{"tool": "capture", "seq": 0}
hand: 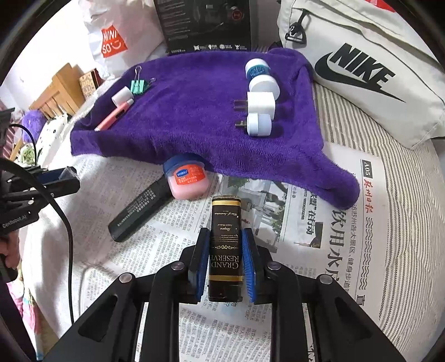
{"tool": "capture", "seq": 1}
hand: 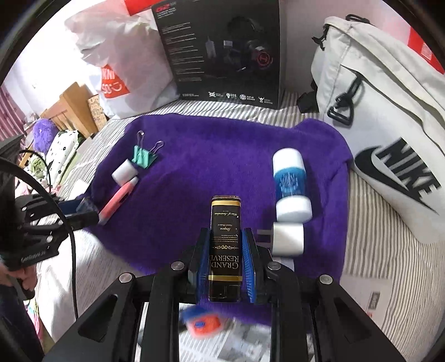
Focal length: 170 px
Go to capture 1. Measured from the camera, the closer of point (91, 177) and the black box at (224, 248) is the black box at (224, 248).
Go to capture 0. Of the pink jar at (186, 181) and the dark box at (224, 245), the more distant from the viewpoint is the pink jar.
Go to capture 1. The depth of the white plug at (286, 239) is 0.138 m.
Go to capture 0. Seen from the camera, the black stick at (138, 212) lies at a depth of 0.138 m.
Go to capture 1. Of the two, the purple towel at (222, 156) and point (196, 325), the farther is the purple towel at (222, 156).
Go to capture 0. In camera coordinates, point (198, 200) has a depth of 0.149 m.
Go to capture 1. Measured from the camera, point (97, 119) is 0.598 m away.
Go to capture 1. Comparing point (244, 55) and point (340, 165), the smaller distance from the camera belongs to point (340, 165).
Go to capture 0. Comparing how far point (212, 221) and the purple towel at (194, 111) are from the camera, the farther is the purple towel at (194, 111).
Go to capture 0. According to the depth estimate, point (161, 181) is 0.149 m from the camera.
